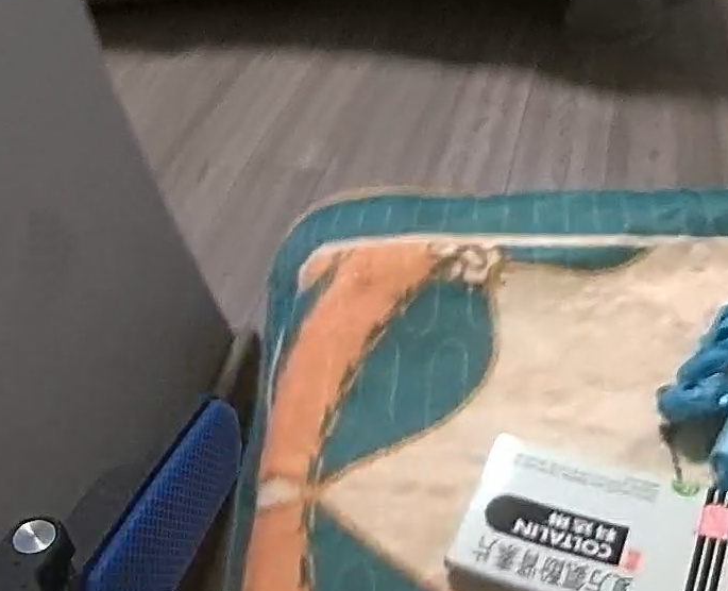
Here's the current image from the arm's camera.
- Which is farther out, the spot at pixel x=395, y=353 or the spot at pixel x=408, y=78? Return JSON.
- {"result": "spot at pixel x=408, y=78"}
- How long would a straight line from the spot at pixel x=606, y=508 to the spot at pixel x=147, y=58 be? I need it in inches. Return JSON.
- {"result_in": 44.3}
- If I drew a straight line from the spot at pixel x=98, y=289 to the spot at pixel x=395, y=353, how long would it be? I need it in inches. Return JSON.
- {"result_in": 7.8}
